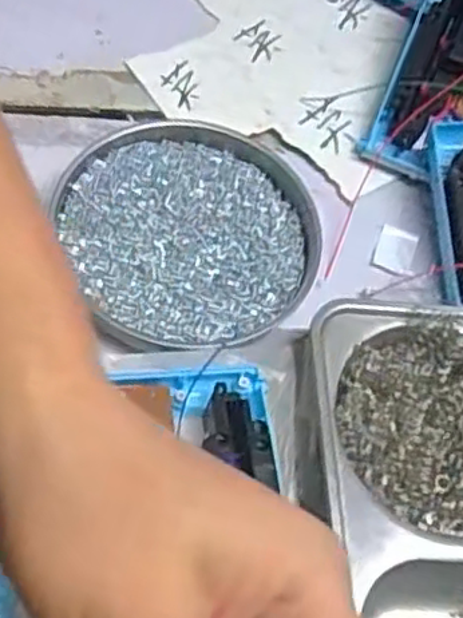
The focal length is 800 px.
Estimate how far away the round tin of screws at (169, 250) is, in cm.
41.9
